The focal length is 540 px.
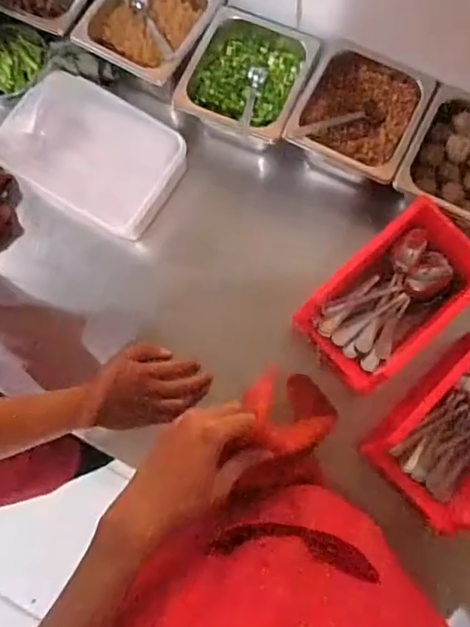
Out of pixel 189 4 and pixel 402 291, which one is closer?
pixel 402 291

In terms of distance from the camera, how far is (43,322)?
807 mm

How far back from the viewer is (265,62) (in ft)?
2.519

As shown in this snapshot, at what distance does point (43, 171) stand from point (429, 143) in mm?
564

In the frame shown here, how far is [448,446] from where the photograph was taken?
2.264 feet

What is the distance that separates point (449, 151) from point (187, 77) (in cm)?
37.8

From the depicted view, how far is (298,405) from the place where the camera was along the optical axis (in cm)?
71.7

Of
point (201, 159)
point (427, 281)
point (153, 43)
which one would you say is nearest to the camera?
point (427, 281)

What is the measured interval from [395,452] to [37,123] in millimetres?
671

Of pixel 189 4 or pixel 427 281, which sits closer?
pixel 427 281

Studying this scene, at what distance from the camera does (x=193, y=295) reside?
3.243 ft

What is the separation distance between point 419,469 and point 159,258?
1.742ft

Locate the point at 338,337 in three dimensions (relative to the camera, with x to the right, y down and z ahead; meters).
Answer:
(0.139, 0.031, 0.724)

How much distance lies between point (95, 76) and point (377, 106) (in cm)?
42.4

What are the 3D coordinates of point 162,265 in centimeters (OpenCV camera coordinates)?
(-12.4, -8.7, 95.3)

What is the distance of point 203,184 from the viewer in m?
0.903

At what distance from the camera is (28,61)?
83.8 cm

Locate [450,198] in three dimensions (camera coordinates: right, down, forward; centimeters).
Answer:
(30.1, -16.2, 72.5)

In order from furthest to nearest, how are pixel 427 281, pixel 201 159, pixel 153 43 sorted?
pixel 201 159 > pixel 153 43 > pixel 427 281

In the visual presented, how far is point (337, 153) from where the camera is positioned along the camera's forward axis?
70.3cm

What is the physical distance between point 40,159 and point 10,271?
6.66 inches

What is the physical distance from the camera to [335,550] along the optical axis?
502 millimetres

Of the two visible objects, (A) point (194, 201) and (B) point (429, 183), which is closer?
(B) point (429, 183)
